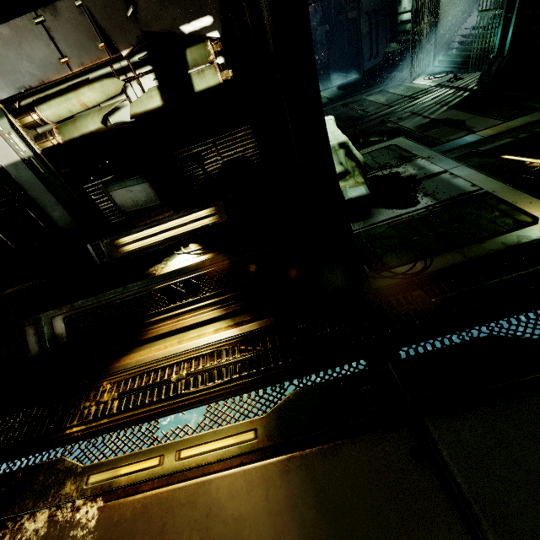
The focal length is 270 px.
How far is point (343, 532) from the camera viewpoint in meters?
1.52

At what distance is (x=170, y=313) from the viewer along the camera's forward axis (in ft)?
10.5

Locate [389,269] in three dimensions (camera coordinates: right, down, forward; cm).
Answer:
(126, 0, 285)

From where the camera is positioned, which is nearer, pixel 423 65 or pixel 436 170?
pixel 436 170

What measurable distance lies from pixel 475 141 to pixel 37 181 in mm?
8050

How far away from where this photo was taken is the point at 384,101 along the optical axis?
30.8 ft

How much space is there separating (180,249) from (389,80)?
12.6m

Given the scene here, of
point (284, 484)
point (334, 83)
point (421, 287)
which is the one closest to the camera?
point (284, 484)

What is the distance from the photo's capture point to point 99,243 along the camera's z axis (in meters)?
3.62

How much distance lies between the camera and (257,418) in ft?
6.81

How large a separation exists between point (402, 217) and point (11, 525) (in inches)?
184

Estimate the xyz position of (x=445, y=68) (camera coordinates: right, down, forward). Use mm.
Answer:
(6672, -7669, 10289)

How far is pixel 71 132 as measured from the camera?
3.74 meters

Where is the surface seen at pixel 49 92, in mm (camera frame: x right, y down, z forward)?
(-2965, -2387, 3629)

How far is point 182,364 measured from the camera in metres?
2.69

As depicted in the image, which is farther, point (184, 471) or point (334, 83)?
point (334, 83)

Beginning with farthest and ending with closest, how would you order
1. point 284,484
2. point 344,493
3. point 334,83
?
point 334,83, point 284,484, point 344,493

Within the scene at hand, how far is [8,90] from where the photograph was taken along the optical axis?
3395mm

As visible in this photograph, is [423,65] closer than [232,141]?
No

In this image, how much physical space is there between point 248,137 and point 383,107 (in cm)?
703

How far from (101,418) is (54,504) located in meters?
0.60

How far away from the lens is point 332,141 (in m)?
3.73

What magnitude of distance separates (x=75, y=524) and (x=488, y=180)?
5394mm
